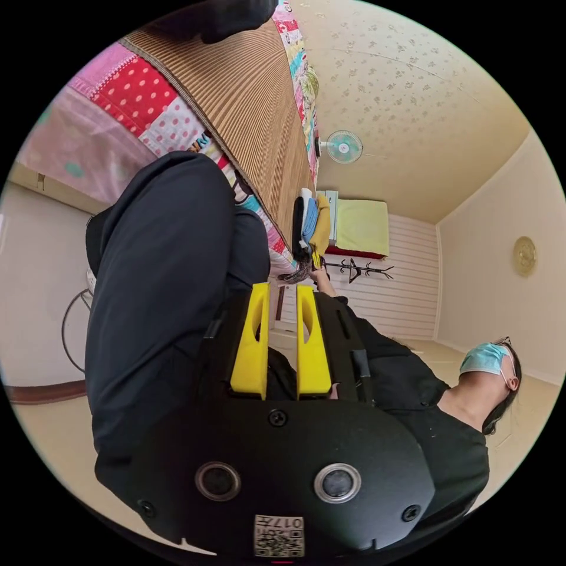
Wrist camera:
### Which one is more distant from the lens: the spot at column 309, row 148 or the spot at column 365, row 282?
The spot at column 365, row 282

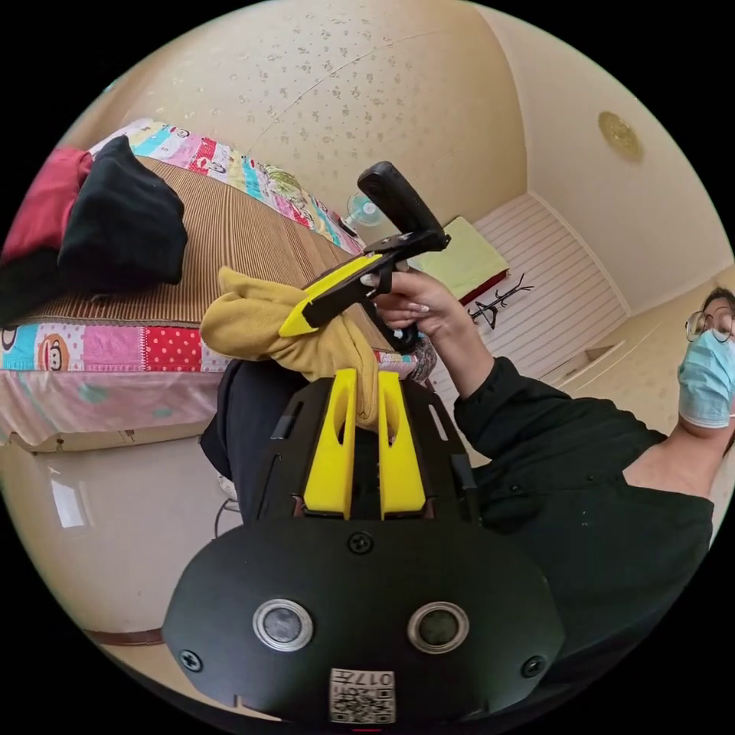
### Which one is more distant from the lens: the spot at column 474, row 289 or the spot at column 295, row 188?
The spot at column 474, row 289

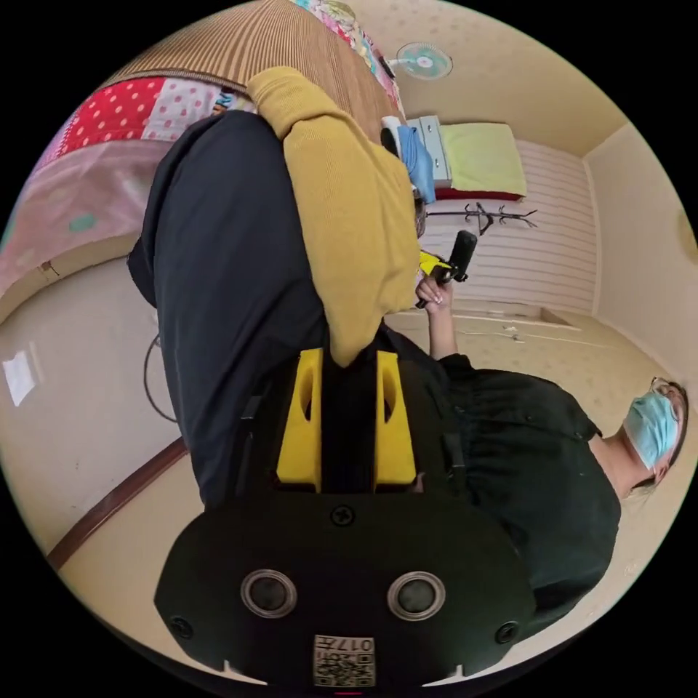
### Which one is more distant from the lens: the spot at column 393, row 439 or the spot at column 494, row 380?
The spot at column 494, row 380

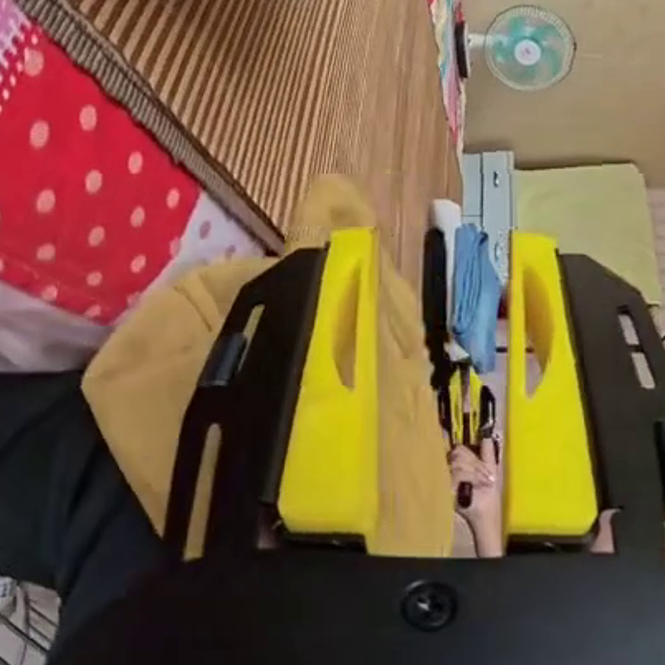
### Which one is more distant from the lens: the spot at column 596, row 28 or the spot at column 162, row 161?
The spot at column 596, row 28

